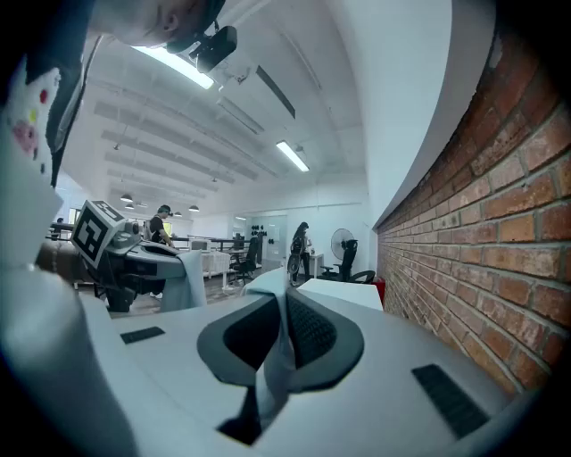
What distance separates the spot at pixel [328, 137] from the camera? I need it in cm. 246cm.
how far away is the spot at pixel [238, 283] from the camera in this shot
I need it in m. 3.05m.
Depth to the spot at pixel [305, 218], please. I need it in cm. 416cm.
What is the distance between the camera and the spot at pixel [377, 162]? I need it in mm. 1222mm.
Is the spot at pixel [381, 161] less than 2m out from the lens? Yes.
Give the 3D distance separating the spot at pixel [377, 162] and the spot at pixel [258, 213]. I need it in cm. 461cm.
